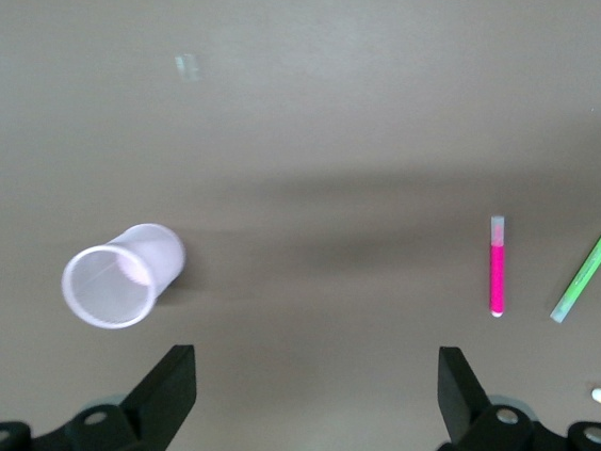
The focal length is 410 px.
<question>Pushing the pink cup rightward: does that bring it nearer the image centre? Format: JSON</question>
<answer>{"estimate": "yes"}</answer>
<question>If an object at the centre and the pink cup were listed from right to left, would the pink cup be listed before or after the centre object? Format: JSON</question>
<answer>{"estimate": "after"}</answer>
